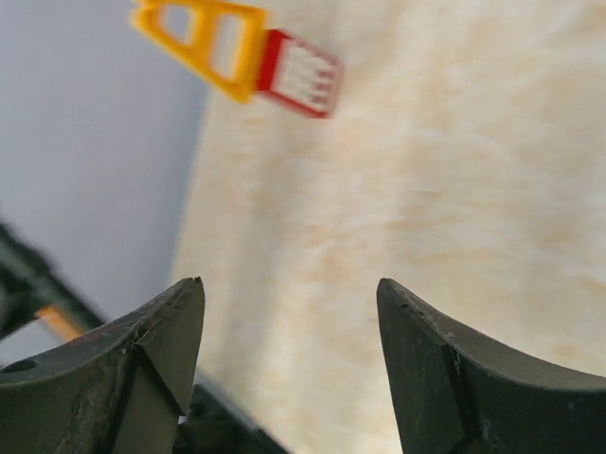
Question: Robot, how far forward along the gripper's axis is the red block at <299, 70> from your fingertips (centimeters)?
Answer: It's 33 centimeters.

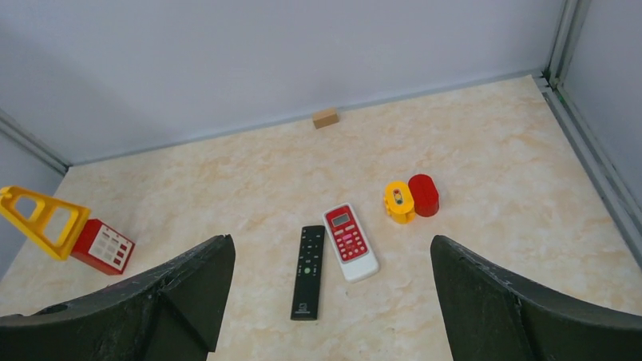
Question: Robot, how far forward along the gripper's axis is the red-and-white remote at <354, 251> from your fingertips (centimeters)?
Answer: It's 19 centimeters.

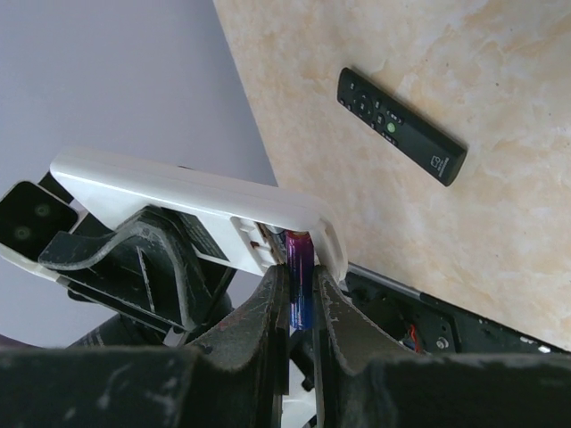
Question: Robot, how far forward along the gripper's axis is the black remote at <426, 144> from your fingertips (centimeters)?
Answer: It's 18 centimeters.

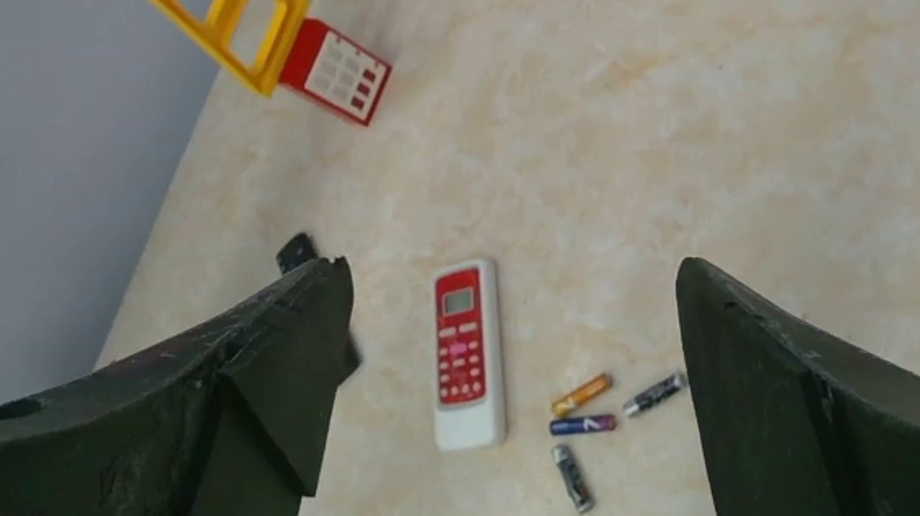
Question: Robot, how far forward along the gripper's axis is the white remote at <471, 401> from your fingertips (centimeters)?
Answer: It's 12 centimeters.

